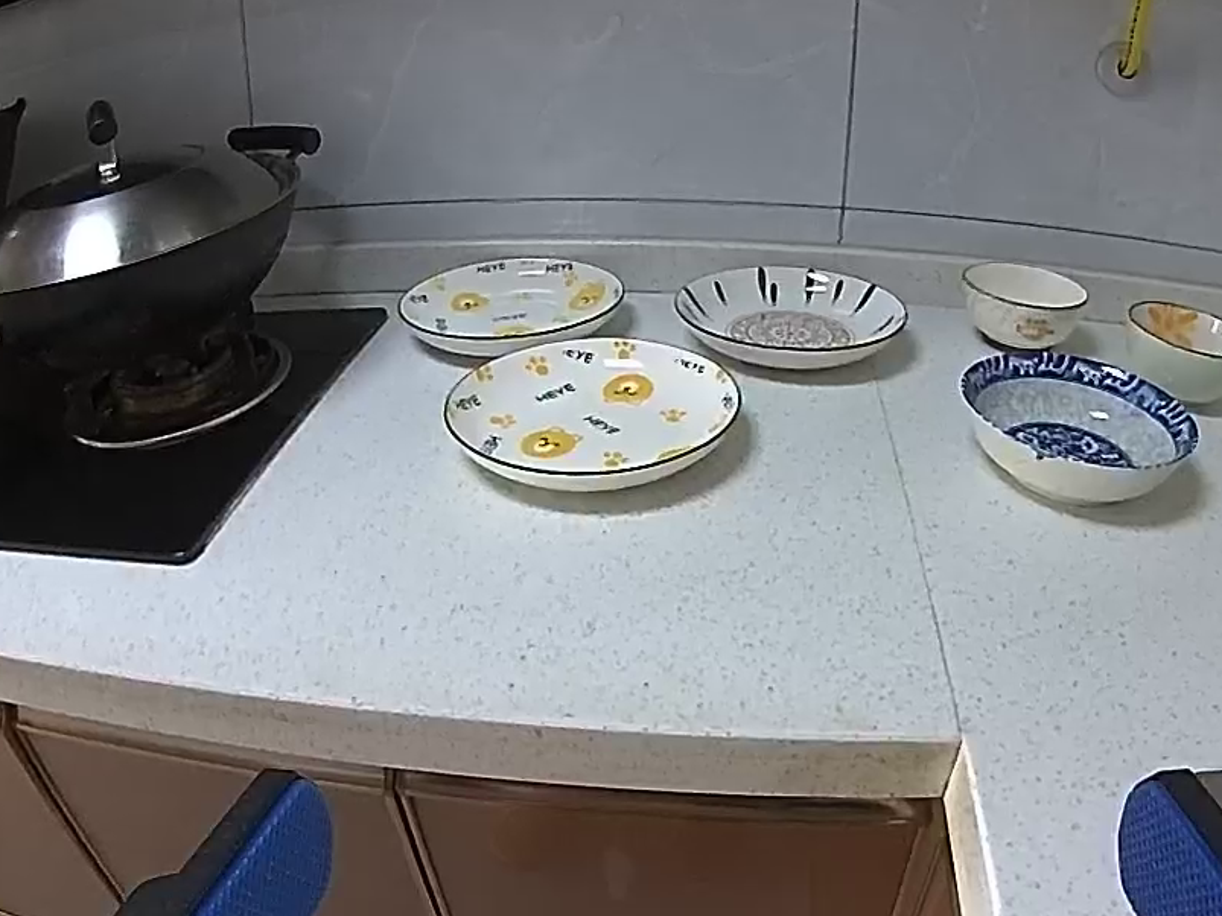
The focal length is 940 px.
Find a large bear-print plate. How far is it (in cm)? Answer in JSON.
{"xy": [589, 411], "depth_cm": 67.8}
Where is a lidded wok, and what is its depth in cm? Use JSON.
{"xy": [124, 254], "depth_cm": 53.7}
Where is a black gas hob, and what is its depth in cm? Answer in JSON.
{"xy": [54, 460], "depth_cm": 60.4}
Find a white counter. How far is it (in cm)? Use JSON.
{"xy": [647, 612], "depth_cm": 49.6}
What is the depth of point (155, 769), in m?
0.48
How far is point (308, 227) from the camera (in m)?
0.88
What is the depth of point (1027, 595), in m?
0.51
